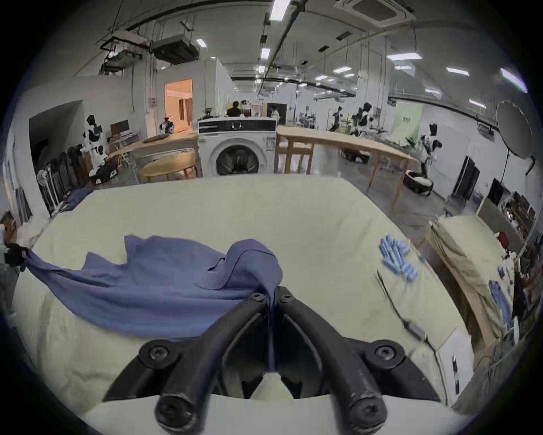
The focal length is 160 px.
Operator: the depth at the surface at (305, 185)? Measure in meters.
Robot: 0.744 meters
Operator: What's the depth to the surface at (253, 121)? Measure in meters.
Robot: 1.009 meters
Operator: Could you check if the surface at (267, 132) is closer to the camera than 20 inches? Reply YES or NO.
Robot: NO
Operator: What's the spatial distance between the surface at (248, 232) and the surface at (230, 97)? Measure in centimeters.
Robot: 750.4 centimeters
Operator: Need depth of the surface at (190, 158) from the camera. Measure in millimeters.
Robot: 1530 millimeters
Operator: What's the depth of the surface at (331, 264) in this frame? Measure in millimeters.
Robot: 373 millimeters
